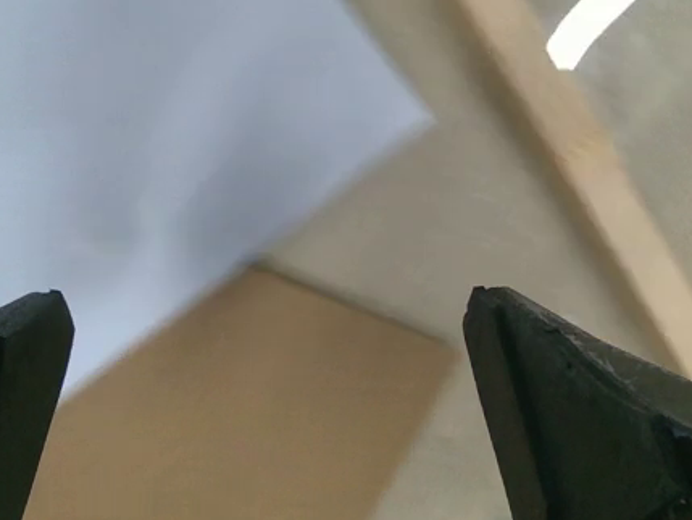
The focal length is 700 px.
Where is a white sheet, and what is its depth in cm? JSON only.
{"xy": [4, 75], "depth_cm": 19.6}
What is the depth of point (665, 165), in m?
0.227
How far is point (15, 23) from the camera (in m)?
0.193
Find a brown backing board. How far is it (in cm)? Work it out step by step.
Location: (223, 456)
Endpoints: (77, 393), (370, 512)
Size in pixels = √((370 − 77)² + (512 − 393)²) = 316 px
Actual size ≈ 10.9 cm
Distance = focal length × actual size / size in pixels = 700 × 10.9 / 316 = 24.1 cm
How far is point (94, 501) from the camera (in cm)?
23.1
